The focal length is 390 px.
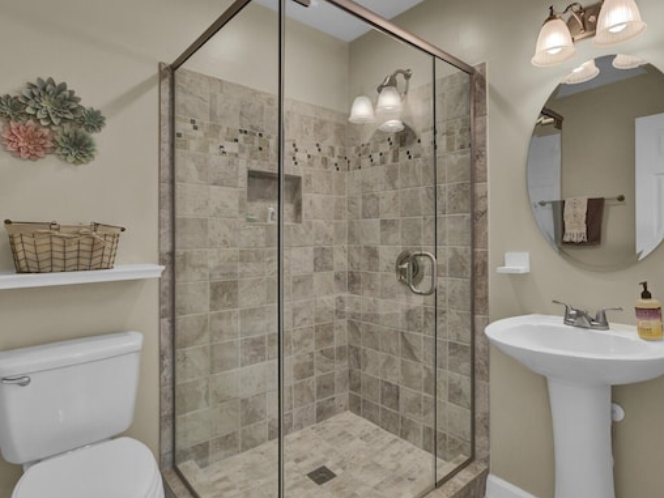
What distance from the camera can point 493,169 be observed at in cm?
189

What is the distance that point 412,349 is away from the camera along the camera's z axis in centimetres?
194

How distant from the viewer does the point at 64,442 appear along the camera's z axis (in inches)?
62.2

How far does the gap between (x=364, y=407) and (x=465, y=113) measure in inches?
67.0

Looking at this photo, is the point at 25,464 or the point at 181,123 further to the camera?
the point at 181,123

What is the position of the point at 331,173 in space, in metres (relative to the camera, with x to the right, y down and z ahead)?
(0.00, -0.41, 2.08)

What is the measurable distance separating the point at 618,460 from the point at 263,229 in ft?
5.69

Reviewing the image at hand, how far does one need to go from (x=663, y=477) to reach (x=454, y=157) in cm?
160

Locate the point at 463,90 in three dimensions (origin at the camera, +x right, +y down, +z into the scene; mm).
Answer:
(677, -811, 1936)

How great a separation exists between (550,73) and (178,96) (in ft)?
5.78

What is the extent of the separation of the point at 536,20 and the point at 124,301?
2.31 meters

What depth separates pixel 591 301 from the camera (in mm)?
1554

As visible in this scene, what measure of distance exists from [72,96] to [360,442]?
218cm

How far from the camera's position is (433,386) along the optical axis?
1940mm

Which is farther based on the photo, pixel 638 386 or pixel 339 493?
pixel 339 493

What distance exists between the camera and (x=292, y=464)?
2.03 m

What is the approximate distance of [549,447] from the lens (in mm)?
1685

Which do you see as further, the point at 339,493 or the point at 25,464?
the point at 339,493

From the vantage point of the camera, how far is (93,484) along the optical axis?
4.44 feet

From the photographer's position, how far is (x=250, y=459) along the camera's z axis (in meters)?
1.64

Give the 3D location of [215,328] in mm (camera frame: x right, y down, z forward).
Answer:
(-530, 367, 1820)
